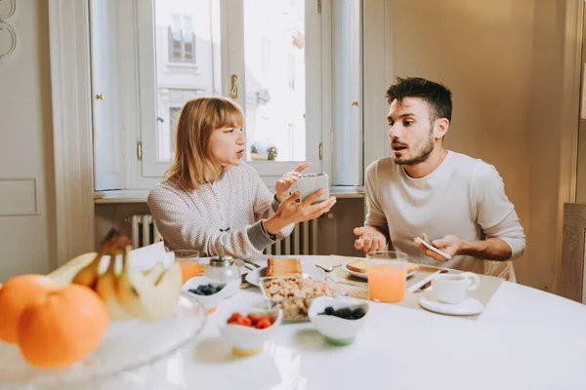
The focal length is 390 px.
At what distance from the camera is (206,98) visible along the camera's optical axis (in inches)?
63.2

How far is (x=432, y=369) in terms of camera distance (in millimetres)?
603

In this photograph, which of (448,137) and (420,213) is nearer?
(420,213)

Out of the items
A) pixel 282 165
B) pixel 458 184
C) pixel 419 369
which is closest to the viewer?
pixel 419 369

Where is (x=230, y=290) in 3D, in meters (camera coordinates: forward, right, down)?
(0.84, -0.14, 0.21)

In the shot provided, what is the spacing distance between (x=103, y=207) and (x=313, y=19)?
1.91m

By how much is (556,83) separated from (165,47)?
2.48 meters

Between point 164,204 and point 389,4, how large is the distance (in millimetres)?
1927

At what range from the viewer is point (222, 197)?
1.62 m

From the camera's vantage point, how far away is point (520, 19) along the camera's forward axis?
8.37 feet

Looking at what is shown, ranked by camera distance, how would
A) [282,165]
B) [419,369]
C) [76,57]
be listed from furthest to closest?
1. [282,165]
2. [76,57]
3. [419,369]

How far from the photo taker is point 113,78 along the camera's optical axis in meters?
2.48

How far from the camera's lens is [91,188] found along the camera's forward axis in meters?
2.33

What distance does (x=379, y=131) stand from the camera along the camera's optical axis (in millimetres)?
2469

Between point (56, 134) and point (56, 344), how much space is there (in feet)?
7.35

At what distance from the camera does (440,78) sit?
2.55 metres

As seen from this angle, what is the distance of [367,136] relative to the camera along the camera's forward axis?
96.7 inches

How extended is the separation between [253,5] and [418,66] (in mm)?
1200

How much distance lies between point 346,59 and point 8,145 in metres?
2.17

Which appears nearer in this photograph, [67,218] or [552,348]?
[552,348]

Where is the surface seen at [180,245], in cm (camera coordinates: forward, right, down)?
(147, -43, 19)

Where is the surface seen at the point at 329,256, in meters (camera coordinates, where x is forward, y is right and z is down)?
(1.39, 0.13, 0.22)

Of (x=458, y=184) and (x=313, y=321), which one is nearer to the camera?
(x=313, y=321)
